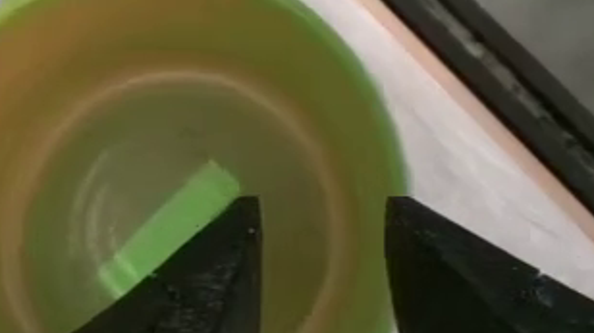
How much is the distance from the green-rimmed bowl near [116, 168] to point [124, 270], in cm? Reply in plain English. The Euclidean distance from the green-rimmed bowl near [116, 168] to point [124, 270] measures 3 centimeters.
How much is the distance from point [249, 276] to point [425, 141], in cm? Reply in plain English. The Euclidean distance from point [249, 276] to point [425, 141] measures 11 centimeters.
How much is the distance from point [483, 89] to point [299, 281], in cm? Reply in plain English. The Euclidean distance from point [483, 89] to point [299, 281] measures 8 centimeters.
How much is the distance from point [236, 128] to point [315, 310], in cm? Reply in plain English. The Euclidean distance from point [236, 128] to point [315, 310] measures 5 centimeters.
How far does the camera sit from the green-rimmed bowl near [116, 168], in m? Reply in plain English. In camera coordinates, the green-rimmed bowl near [116, 168] has a depth of 0.16 meters.
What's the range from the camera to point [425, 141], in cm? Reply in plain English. Seen from the camera, point [425, 141] lies at a depth of 18 centimeters.
